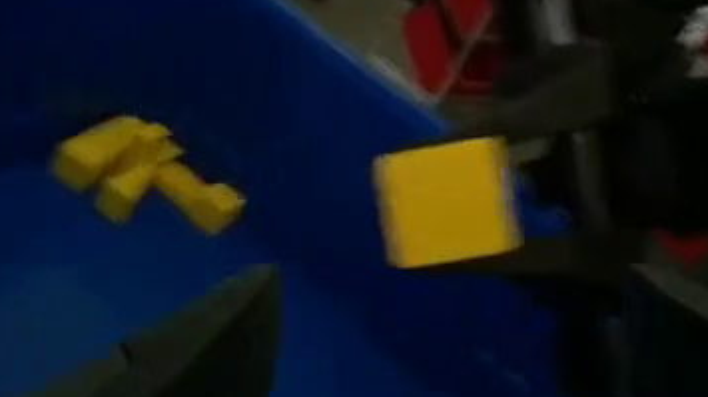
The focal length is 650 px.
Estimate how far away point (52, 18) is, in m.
0.455
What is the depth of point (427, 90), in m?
3.061
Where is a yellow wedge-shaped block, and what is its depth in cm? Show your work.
Position in the image: (88, 154)
Edge pixels: (61, 178), (130, 115)
Apparent span = √((130 - 61)² + (178 - 115)²) = 93 px
Actual span ≈ 8.2 cm
Depth = focal length · actual span / apparent span = 650 · 8.2 / 93 = 57.3 cm
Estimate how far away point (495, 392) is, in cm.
55.5
